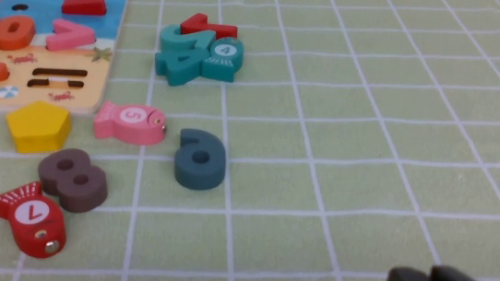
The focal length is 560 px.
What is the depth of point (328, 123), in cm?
42.2
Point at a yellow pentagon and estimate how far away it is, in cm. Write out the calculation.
Location: (39, 125)
Endpoints: (9, 129), (71, 125)
Span in pixels = √((71 − 9)² + (129 − 125)²) = 62 px
Actual span ≈ 4.2 cm
Distance = focal length × actual span ÷ span in pixels = 560 × 4.2 ÷ 62 = 37.9 cm
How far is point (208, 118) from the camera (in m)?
0.42
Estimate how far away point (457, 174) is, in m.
0.39
